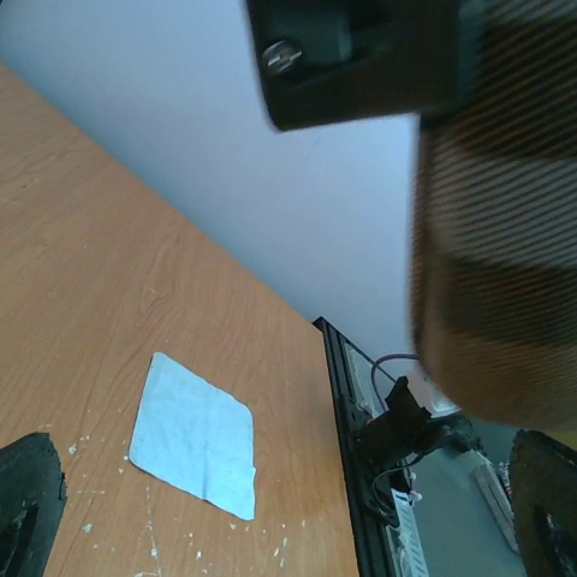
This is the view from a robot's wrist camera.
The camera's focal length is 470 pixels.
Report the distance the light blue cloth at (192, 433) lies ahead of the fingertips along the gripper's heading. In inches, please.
10.6in
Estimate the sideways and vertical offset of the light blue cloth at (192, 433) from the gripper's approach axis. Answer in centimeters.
Left 8.2cm and down 23.3cm
